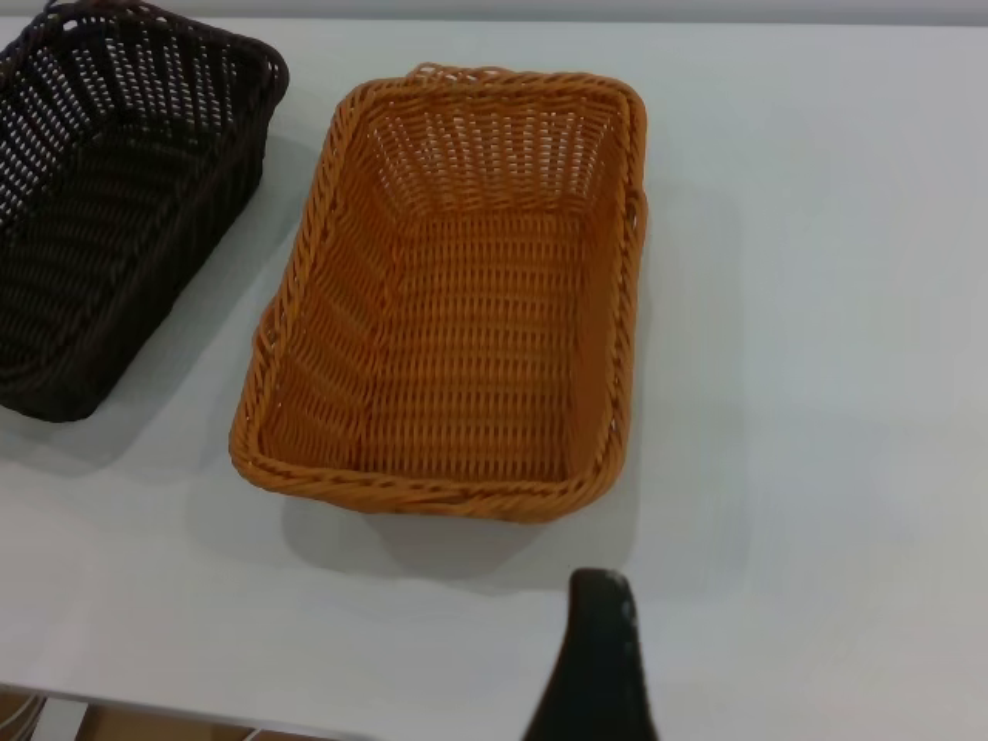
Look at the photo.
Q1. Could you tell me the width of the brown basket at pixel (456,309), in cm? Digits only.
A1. 18.8

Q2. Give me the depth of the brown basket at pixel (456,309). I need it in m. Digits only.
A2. 0.571

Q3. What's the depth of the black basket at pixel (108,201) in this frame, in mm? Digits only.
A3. 651

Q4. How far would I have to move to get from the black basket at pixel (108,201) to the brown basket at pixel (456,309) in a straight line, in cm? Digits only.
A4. 26.7

